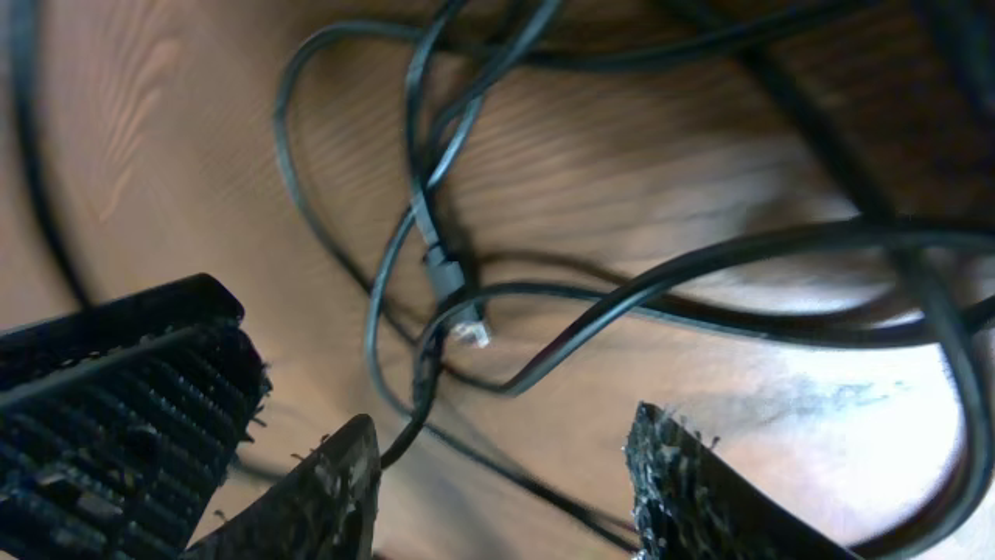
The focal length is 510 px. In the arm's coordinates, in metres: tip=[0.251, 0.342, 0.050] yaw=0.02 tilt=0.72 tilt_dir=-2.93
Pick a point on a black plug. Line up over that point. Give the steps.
Black plug: pixel (446, 268)
Going straight down, the gripper lands at: (644, 317)
Offset right in the picture ≈ -0.066 m
Offset up in the picture ≈ -0.007 m, ignoring height (the point only appears above the landing spot because of the viewpoint)
Picture right, in the arm's axes = (cos(yaw), sin(yaw)) = (cos(0.02), sin(0.02)) = (1.000, 0.020)
Picture up, in the arm's axes = (-sin(yaw), cos(yaw)) = (-0.020, 1.000)
Move = offset right × picture right + offset up × picture up = -0.066 × (1.000, 0.020) + (-0.007) × (-0.020, 1.000) = (-0.066, -0.008) m
Goal = tip + move = (0.251, 0.342) + (-0.066, -0.008) = (0.185, 0.334) m
Distance to move = √((-0.066)² + (-0.008)²) = 0.066 m
Lined up before the move (within 0.02 m)? 0.066 ≥ 0.02, so no
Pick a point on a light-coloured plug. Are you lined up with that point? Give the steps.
Light-coloured plug: pixel (471, 327)
Going straight down, the gripper lands at: (644, 317)
Offset right in the picture ≈ -0.062 m
Offset up in the picture ≈ -0.033 m
Picture right, in the arm's axes = (cos(yaw), sin(yaw)) = (cos(0.02), sin(0.02)) = (1.000, 0.020)
Picture up, in the arm's axes = (-sin(yaw), cos(yaw)) = (-0.020, 1.000)
Move = offset right × picture right + offset up × picture up = -0.062 × (1.000, 0.020) + (-0.033) × (-0.020, 1.000) = (-0.061, -0.034) m
Goal = tip + move = (0.251, 0.342) + (-0.061, -0.034) = (0.190, 0.308) m
Distance to move = √((-0.061)² + (-0.034)²) = 0.070 m
Lined up (within 0.02 m)? 0.070 ≥ 0.02, so no
